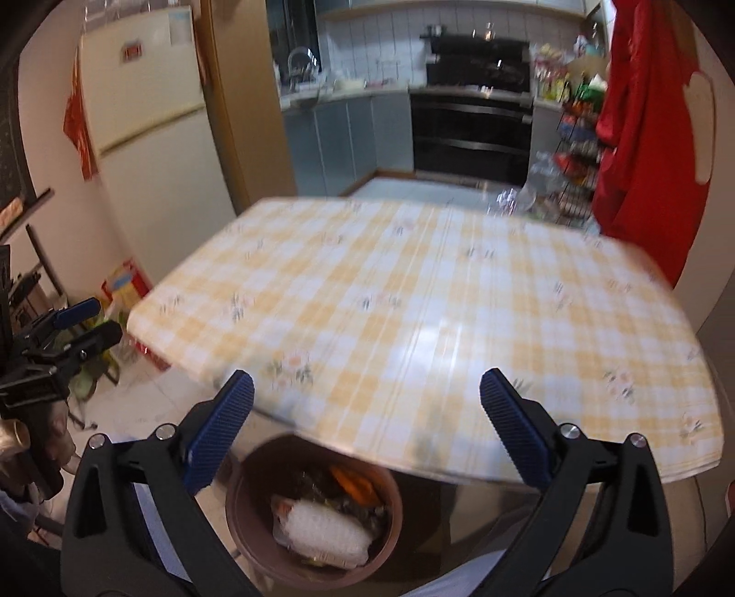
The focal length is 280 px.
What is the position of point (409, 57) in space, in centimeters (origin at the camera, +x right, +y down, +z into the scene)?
(36.6, -213.1, 186.5)

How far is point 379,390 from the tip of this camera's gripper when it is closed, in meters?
0.209

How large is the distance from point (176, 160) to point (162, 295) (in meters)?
0.592

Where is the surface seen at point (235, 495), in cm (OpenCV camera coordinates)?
(-19.9, 30.2, 30.9)

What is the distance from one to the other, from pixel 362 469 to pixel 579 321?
1.497ft

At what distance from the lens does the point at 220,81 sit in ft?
2.403

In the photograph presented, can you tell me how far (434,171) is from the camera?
2.040 m

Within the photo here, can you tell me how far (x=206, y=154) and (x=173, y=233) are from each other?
330mm

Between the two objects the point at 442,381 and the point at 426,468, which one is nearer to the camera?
the point at 426,468

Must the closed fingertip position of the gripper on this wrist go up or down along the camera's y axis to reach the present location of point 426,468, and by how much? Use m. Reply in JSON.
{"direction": "down", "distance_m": 0.144}

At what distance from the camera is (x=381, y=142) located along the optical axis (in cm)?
204.5

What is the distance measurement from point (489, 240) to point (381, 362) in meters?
0.357

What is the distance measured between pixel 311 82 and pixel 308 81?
72 millimetres

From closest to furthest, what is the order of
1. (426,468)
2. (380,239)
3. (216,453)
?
(216,453) → (426,468) → (380,239)

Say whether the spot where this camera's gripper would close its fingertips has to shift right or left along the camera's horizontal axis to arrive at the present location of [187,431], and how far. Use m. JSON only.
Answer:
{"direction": "left", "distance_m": 0.058}

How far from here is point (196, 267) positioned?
58.3 centimetres

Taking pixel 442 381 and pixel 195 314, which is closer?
pixel 442 381

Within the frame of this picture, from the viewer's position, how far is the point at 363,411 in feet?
0.998

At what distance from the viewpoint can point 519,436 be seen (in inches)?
2.97

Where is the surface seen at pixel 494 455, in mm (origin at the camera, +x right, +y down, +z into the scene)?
(133, 170, 243)

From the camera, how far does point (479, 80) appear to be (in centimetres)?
165.4

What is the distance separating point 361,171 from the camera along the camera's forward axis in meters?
2.030

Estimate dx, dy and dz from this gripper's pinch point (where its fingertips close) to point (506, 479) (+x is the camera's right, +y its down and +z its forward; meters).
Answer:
(0.141, 0.155, 0.090)

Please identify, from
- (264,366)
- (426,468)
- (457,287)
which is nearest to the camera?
(426,468)

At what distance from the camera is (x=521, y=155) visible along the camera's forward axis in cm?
161.6

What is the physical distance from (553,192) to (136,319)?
1851mm

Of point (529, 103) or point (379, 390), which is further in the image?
point (529, 103)
